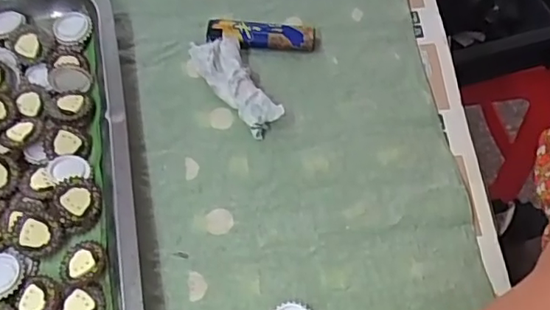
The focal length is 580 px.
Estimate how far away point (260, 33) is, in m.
0.42
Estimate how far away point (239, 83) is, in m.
0.39
